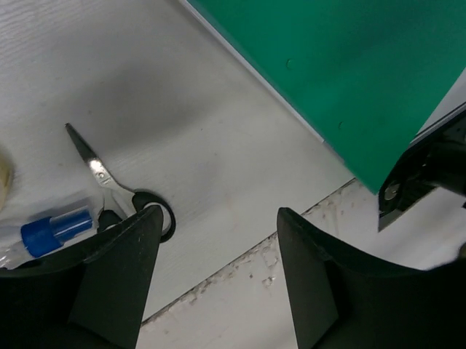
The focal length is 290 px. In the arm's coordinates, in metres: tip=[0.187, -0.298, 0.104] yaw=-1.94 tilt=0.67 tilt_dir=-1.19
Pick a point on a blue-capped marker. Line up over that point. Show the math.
Blue-capped marker: pixel (54, 229)
Spot straight below the gripper: (168, 160)
Gap right in the image ≈ -0.082 m
Gap up in the image ≈ -0.025 m
Image right, in the arm's axes = (cos(yaw), sin(yaw)) = (cos(-1.94), sin(-1.94)) = (-0.361, -0.933)
Image up, in the arm's axes = (-sin(yaw), cos(yaw)) = (0.933, -0.361)
Move = gap right × image right + gap up × image up = -0.082 × (-0.361, -0.933) + (-0.025) × (0.933, -0.361) = (0.006, 0.086) m
New position = tip + move = (0.187, -0.298) + (0.006, 0.086) = (0.193, -0.212) m
Distance to move = √(0.006² + 0.086²) = 0.086 m
Lined up before the move (within 0.02 m)? 0.086 ≥ 0.02, so no
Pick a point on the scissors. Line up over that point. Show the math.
Scissors: pixel (109, 185)
Spot straight below the gripper: (168, 160)
Gap right in the image ≈ -0.044 m
Gap up in the image ≈ -0.011 m
Image right, in the arm's axes = (cos(yaw), sin(yaw)) = (cos(-1.94), sin(-1.94)) = (-0.361, -0.933)
Image up, in the arm's axes = (-sin(yaw), cos(yaw)) = (0.933, -0.361)
Move = gap right × image right + gap up × image up = -0.044 × (-0.361, -0.933) + (-0.011) × (0.933, -0.361) = (0.006, 0.045) m
New position = tip + move = (0.187, -0.298) + (0.006, 0.045) = (0.193, -0.253) m
Distance to move = √(0.006² + 0.045²) = 0.045 m
Lined up before the move (within 0.02 m)? 0.045 ≥ 0.02, so no
